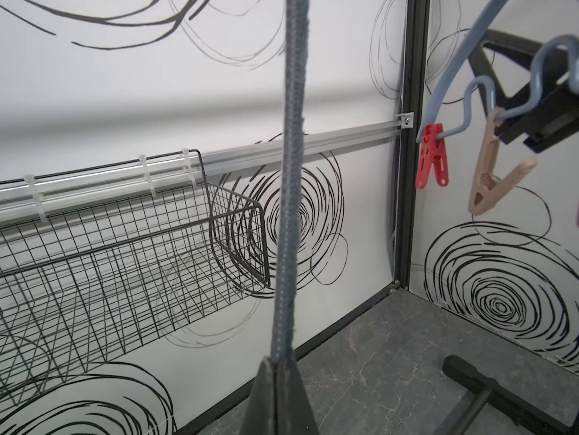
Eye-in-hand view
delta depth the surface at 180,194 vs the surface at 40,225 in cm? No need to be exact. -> 8
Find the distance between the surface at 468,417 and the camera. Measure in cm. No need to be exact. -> 39
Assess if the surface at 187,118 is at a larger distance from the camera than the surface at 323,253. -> no
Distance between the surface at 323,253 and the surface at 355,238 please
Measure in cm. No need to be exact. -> 11
